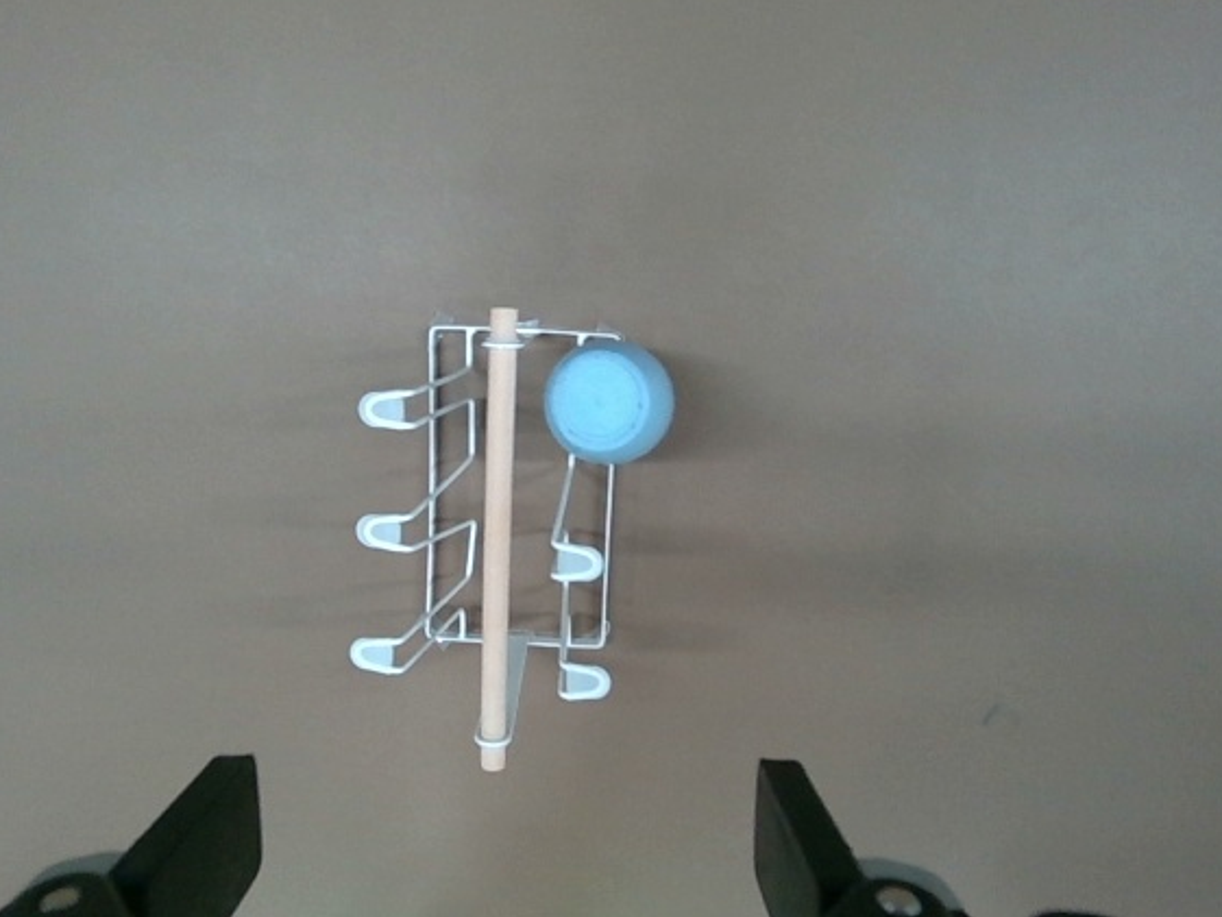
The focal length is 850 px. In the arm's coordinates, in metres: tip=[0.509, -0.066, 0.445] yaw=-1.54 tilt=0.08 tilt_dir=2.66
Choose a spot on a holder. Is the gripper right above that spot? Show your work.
Holder: pixel (578, 563)
Going straight down, the gripper lands at: (571, 478)
Gap right in the image: about 0.008 m
Gap up in the image: about -0.023 m
Image right, in the arm's axes = (cos(yaw), sin(yaw)) = (cos(-1.54), sin(-1.54)) = (0.031, -1.000)
Image up, in the arm's axes = (-sin(yaw), cos(yaw)) = (1.000, 0.031)
Move = gap right * image right + gap up * image up = 0.008 * (0.031, -1.000) + (-0.023) * (1.000, 0.031) = (-0.023, -0.009) m
Target = tip + move = (0.509, -0.066) + (-0.023, -0.009) = (0.486, -0.075) m
Length of the move = sqrt((-0.023)^2 + (-0.009)^2) = 0.025 m
Lined up (within 0.02 m)? 0.025 >= 0.02, so no
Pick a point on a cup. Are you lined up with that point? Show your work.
Cup: pixel (611, 401)
Going straight down, the gripper lands at: (571, 478)
Gap right in the image: about 0.026 m
Gap up in the image: about 0.063 m
Image right, in the arm's axes = (cos(yaw), sin(yaw)) = (cos(-1.54), sin(-1.54)) = (0.031, -1.000)
Image up, in the arm's axes = (-sin(yaw), cos(yaw)) = (1.000, 0.031)
Move = gap right * image right + gap up * image up = 0.026 * (0.031, -1.000) + 0.063 * (1.000, 0.031) = (0.064, -0.024) m
Target = tip + move = (0.509, -0.066) + (0.064, -0.024) = (0.573, -0.090) m
Length of the move = sqrt(0.064^2 + (-0.024)^2) = 0.068 m
Lined up (within 0.02 m)? 0.068 >= 0.02, so no
